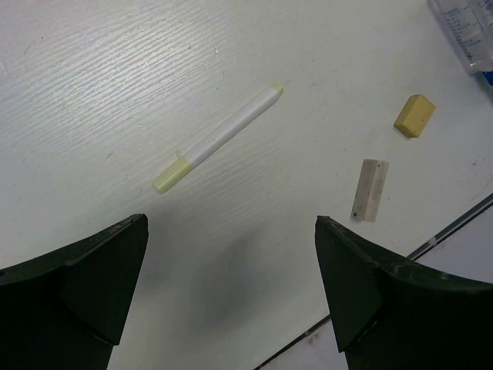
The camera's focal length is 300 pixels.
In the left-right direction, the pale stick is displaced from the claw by 1.1 cm to the left.
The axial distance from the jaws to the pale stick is 9.5 cm.
